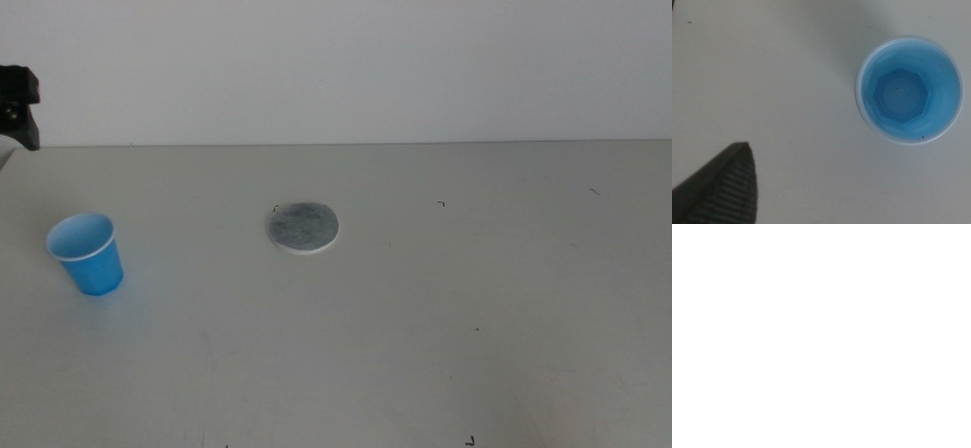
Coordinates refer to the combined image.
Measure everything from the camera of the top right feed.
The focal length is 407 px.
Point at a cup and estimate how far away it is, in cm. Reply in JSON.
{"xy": [908, 90], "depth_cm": 34.8}
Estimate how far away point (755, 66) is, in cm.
35.3
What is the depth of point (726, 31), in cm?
35.9
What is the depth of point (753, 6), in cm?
36.4
